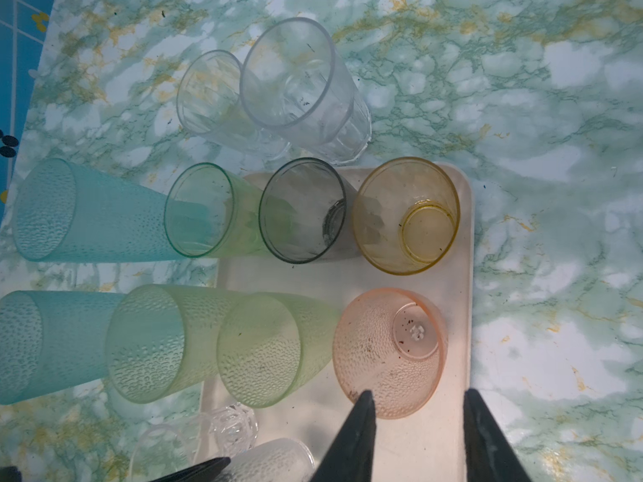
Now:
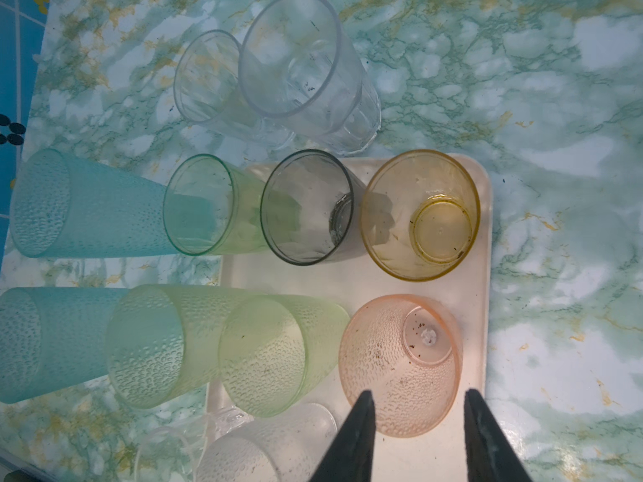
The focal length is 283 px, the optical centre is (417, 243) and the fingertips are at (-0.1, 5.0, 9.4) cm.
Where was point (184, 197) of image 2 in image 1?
[185, 203]
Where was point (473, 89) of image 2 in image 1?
[455, 104]
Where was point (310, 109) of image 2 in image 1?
[306, 122]
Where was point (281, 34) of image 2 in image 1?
[278, 54]
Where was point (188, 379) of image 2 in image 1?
[188, 374]
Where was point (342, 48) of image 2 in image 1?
[335, 66]
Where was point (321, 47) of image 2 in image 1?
[316, 66]
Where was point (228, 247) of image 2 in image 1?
[226, 249]
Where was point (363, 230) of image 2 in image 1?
[355, 230]
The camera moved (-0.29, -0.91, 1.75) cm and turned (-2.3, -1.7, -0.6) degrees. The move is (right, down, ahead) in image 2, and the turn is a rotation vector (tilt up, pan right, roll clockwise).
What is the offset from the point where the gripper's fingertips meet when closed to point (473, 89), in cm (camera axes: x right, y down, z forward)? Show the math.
In image 1: (455, 104)
Lens distortion: small
Without the rotation = (455, 104) rotated by (2.3, 1.7, 0.6) degrees = (466, 89)
Disparity in x = 466 - 473 = -7 px, too small to triangulate
Estimated depth ≈ 24.6 cm
Right of the camera ≈ 4.8 cm
Down from the camera ≈ -12.6 cm
From the fingertips = (right, down, depth) - fingertips = (4.8, -12.6, 24.6) - (-0.1, 5.0, 9.4) = (4.9, -17.6, 15.2) cm
Would closing now pinch that exact spot? no
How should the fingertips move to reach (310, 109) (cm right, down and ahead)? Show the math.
In image 1: (306, 122)
Lens distortion: small
Without the rotation = (306, 122) rotated by (2.3, 1.7, 0.6) degrees = (315, 109)
Disparity in x = 315 - 310 = 5 px, too small to triangulate
Estimated depth ≈ 18.9 cm
Right of the camera ≈ -7.2 cm
Down from the camera ≈ -8.5 cm
From the fingertips = (right, down, depth) - fingertips = (-7.2, -8.5, 18.9) - (-0.1, 5.0, 9.4) = (-7.1, -13.5, 9.5) cm
Would closing now pinch that exact spot? no
